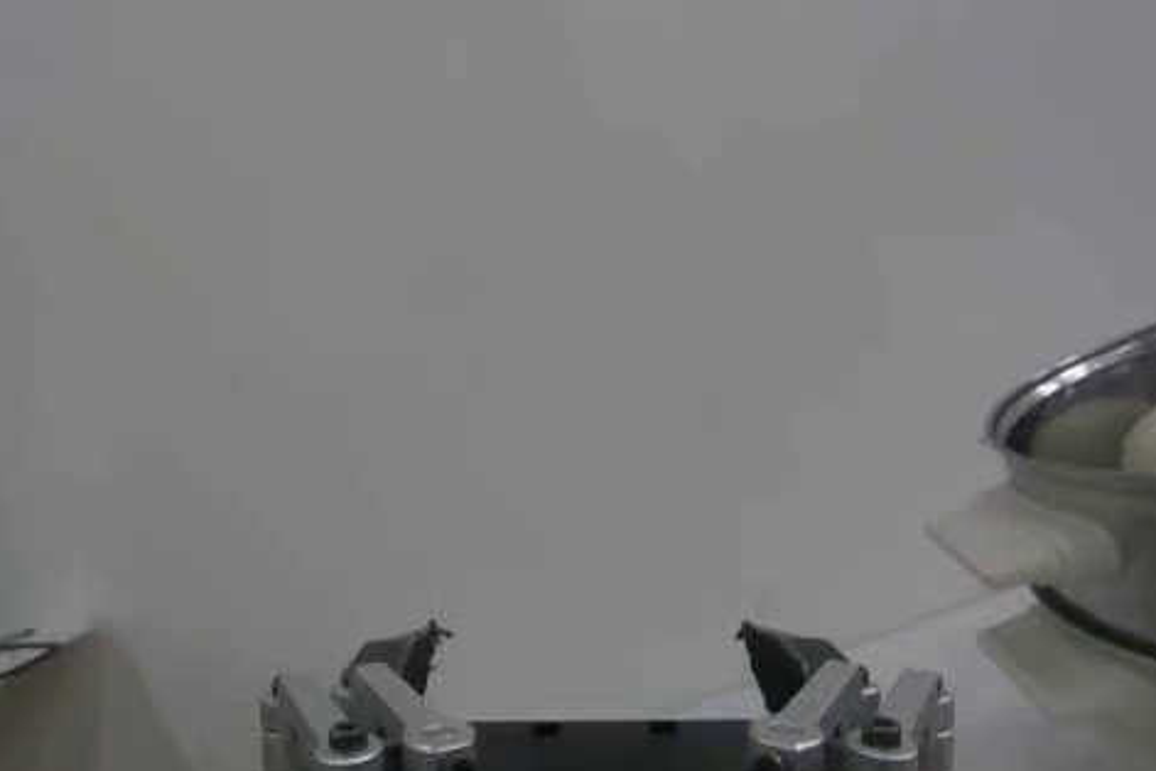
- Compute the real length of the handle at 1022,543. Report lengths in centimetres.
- Roughly 7.1 cm.
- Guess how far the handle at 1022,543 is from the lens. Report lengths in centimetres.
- Roughly 32.4 cm.
